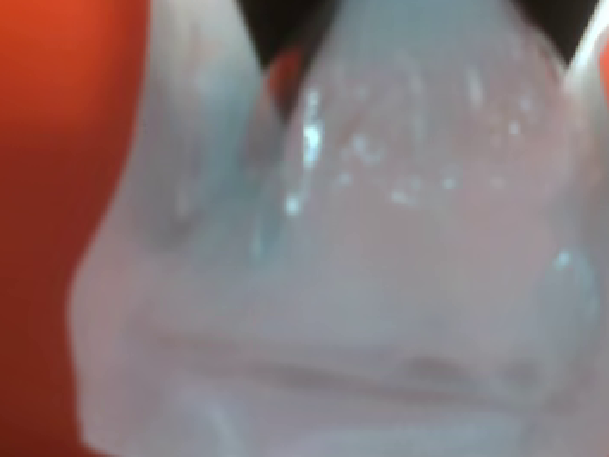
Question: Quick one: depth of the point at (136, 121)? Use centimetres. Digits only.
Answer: 11.4

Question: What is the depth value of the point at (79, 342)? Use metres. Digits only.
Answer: 0.100

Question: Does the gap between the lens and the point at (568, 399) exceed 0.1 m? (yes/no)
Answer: no

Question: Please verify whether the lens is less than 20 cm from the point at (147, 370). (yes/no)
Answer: yes

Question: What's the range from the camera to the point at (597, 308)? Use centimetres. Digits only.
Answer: 8.7

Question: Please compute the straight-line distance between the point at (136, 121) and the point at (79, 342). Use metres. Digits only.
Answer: 0.027

